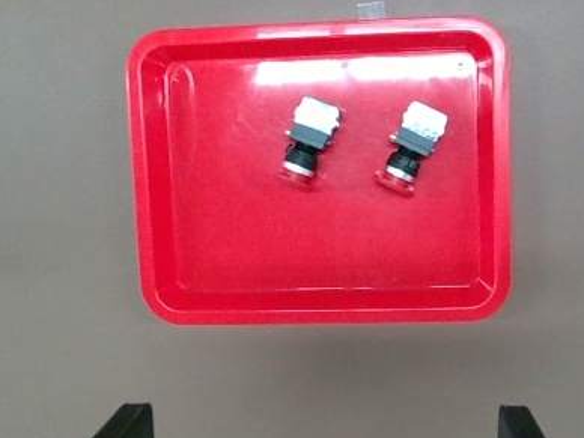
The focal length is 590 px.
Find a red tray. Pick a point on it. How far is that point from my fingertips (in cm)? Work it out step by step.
Where the fingertips would meet: at (327, 418), depth ≈ 16.4 cm
Red tray: at (330, 252), depth ≈ 54.1 cm
Forward = object depth - fingertip depth = 54.1 - 16.4 = 37.7 cm
Right of the fingertips ≈ -2.1 cm
Down from the fingertips ≈ -1.2 cm
Distance = √(forward² + right² + down²) = √(37.7² + (-2.1)² + (-1.2)²) = 37.8 cm
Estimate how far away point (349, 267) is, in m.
0.542
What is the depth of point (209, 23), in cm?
52.6
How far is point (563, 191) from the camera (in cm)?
52.5
